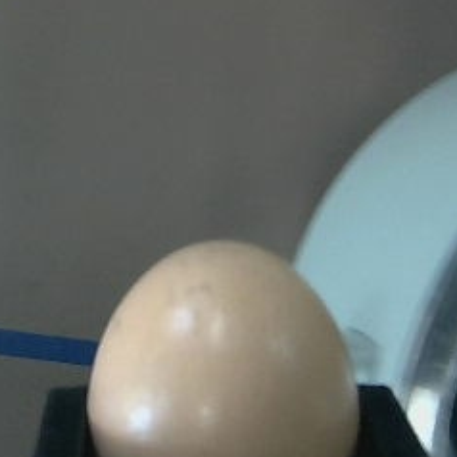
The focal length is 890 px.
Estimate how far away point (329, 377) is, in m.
0.138
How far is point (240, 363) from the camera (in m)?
0.133
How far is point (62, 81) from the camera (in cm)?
34.7
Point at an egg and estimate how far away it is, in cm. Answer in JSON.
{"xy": [221, 394], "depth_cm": 13.1}
